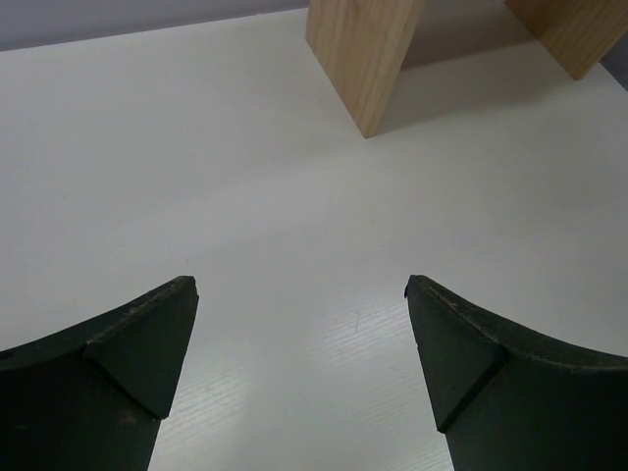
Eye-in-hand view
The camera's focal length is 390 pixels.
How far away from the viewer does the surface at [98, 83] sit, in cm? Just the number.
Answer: 48
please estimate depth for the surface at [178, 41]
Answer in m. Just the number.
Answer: 0.53
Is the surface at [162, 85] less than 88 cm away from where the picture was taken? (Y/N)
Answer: Y
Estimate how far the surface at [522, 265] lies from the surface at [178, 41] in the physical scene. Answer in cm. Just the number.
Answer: 54
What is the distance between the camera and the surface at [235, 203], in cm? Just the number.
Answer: 43
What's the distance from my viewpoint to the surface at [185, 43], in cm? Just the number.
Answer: 53
